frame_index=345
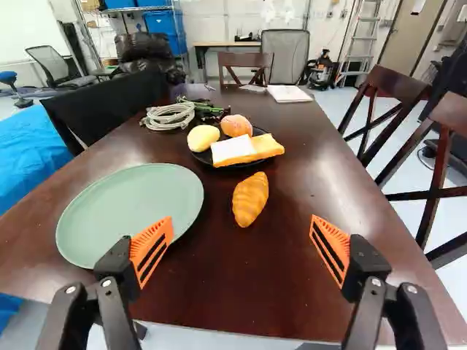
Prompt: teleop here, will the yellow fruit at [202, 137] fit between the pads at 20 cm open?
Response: yes

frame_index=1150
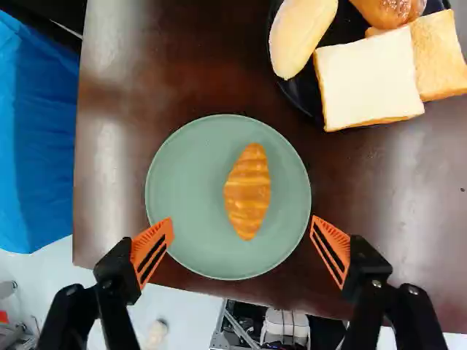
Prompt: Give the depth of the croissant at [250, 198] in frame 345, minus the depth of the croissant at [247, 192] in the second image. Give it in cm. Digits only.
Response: 8.2

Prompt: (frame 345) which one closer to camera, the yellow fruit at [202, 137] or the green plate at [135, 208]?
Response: green plate

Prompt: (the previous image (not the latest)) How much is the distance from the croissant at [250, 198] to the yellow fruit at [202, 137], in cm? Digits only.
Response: 24.8

